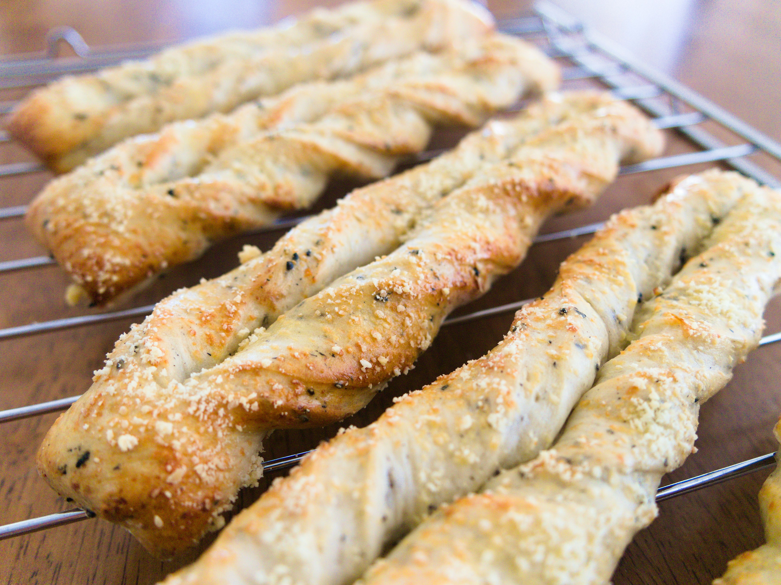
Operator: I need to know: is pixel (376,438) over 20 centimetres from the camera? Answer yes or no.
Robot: No
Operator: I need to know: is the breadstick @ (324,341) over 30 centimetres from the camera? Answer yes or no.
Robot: No
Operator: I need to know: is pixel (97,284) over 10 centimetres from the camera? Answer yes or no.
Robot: Yes
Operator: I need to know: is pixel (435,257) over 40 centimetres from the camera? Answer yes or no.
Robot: No
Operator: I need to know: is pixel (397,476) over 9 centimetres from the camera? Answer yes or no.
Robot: Yes
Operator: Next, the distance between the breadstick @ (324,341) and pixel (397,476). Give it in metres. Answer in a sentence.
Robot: Pixel (397,476) lies at a distance from the breadstick @ (324,341) of about 0.037 metres.
